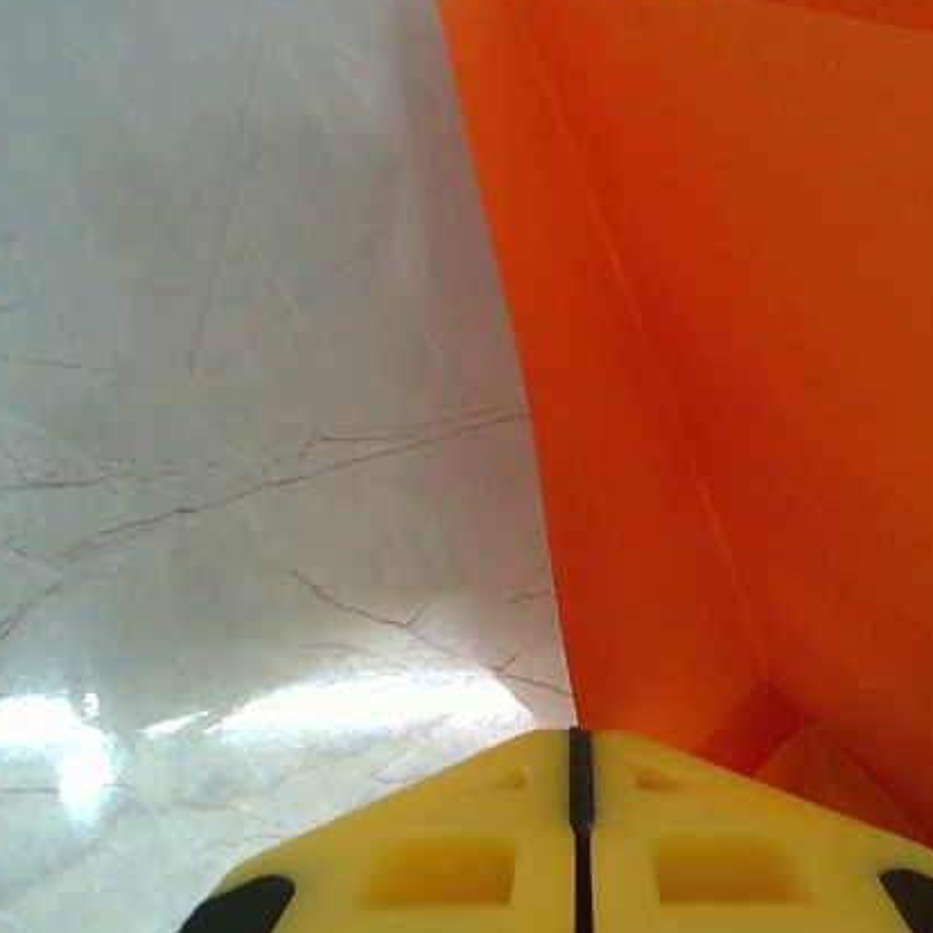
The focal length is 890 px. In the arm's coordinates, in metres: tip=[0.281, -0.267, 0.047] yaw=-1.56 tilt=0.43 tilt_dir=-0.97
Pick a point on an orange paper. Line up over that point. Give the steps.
Orange paper: pixel (911, 306)
Spot straight below the gripper: (501, 660)
Gap right in the picture ≈ 0.033 m
Gap up in the picture ≈ 0.049 m
Picture right, in the arm's axes = (cos(yaw), sin(yaw)) = (cos(-1.56), sin(-1.56)) = (0.011, -1.000)
Picture up, in the arm's axes = (-sin(yaw), cos(yaw)) = (1.000, 0.011)
Move = gap right × picture right + gap up × picture up = 0.033 × (0.011, -1.000) + 0.049 × (1.000, 0.011) = (0.049, -0.032) m
Goal = tip + move = (0.281, -0.267) + (0.049, -0.032) = (0.330, -0.299) m
Length of the move = √(0.049² + (-0.032)²) = 0.059 m
Lined up to begin with (within 0.02 m)? 0.059 ≥ 0.02, so no
